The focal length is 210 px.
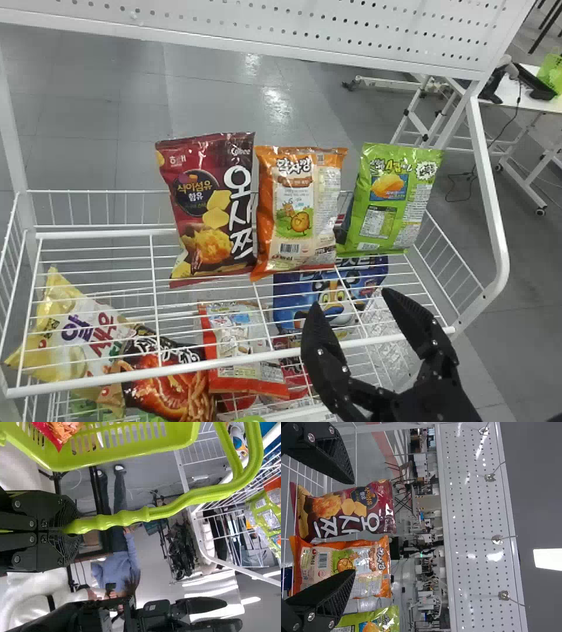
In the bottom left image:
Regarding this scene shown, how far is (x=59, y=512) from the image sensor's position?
6.78 inches

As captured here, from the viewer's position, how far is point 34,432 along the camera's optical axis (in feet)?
0.991

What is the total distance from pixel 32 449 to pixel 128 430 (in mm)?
147

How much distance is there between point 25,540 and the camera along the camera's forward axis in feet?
0.450

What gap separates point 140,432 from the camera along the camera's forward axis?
1.099 ft

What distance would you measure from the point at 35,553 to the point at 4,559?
0.020m

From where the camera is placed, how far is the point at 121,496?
87.06 inches

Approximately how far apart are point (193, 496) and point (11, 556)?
0.130 metres

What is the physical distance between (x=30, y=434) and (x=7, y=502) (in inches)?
8.22

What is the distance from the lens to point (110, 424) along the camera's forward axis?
33.6 cm

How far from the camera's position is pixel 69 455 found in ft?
1.150

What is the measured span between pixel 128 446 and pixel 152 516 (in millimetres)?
215

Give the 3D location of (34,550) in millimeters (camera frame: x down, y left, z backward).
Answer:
(17, 73, -148)

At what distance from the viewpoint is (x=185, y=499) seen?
160 millimetres

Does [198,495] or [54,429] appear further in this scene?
[54,429]

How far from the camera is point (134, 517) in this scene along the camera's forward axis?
0.166 metres

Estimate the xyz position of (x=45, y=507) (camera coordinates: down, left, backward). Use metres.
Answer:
(-0.015, 0.069, -0.157)

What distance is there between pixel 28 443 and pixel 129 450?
0.469 ft

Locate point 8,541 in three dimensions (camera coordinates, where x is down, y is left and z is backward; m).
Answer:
(0.009, 0.076, -0.124)

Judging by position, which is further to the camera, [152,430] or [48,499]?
[152,430]
